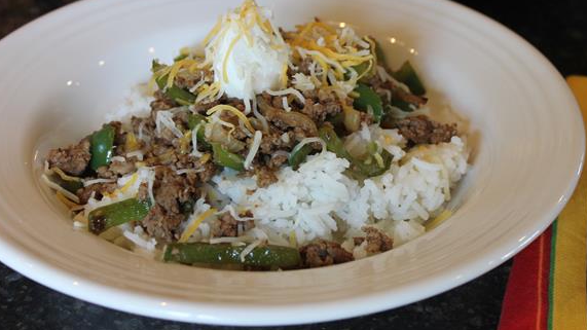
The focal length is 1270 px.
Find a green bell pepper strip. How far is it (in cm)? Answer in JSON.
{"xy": [233, 255], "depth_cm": 47.6}
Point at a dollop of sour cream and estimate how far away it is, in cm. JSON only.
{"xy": [247, 51], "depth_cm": 50.1}
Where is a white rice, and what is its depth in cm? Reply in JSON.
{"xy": [323, 190], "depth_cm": 50.1}
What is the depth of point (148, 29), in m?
0.58
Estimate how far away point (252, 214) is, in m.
0.50
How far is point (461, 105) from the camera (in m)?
0.56
